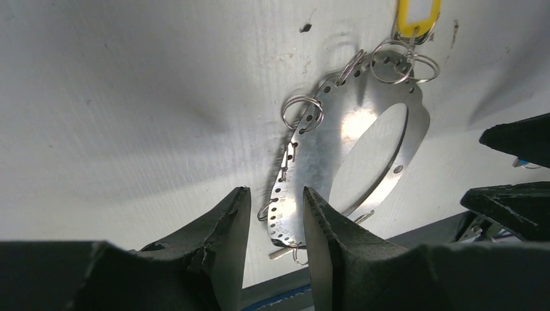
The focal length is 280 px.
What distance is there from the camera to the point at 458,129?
0.23 meters

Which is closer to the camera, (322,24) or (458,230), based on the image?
(322,24)

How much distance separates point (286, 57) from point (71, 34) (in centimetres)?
9.0

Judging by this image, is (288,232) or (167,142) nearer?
(167,142)

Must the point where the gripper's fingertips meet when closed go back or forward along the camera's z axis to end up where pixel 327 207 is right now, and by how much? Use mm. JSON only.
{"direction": "back", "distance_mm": 39}

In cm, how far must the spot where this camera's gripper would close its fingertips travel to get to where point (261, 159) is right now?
3.7

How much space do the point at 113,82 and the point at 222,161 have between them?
0.234ft

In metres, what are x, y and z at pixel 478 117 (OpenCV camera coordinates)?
(0.164, -0.033, 0.229)

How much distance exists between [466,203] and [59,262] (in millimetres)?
199

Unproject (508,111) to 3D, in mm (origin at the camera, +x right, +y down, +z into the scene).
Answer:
(196, -40, 237)

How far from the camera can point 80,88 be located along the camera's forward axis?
0.394 feet

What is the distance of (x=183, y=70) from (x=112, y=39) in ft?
0.10

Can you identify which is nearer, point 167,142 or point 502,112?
point 167,142

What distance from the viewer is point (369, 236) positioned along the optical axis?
0.08 meters

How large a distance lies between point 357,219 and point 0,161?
254 millimetres

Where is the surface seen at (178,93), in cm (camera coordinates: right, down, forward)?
(-4.8, -3.1, 13.5)

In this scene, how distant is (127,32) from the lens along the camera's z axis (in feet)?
0.37

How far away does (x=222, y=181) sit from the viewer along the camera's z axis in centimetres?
18.2

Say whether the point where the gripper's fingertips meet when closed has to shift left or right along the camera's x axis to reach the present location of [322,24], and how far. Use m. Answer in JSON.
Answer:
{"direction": "right", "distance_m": 0.023}

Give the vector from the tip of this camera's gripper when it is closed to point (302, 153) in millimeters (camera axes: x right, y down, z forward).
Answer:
(17, -22, 39)

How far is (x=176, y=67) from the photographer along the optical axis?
0.417 ft

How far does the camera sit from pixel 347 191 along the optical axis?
23.6cm

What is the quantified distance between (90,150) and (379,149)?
0.611ft

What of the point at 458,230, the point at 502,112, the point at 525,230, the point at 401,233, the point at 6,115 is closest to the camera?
the point at 6,115

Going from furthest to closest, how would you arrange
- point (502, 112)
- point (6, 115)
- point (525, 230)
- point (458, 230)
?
point (458, 230), point (502, 112), point (525, 230), point (6, 115)

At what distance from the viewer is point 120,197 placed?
16.4 cm

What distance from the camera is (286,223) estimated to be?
0.23m
